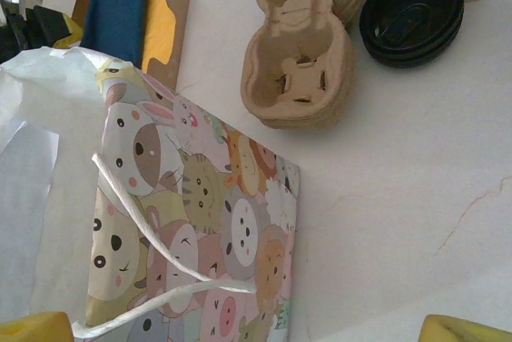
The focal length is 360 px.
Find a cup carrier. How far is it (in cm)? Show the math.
Position in the image: (300, 66)
Opposite edges: (247, 49), (353, 60)
Apparent span = √((353 - 247)² + (60 - 49)²) = 107 px
Real span ≈ 10.9 cm
Depth = focal length × real span / apparent span = 360 × 10.9 / 107 = 36.7 cm
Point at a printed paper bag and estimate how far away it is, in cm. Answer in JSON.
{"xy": [197, 247], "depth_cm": 21.8}
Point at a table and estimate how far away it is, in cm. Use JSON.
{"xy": [423, 166], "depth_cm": 34.3}
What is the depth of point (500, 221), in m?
0.305
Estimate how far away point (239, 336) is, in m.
0.264
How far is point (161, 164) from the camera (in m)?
0.200
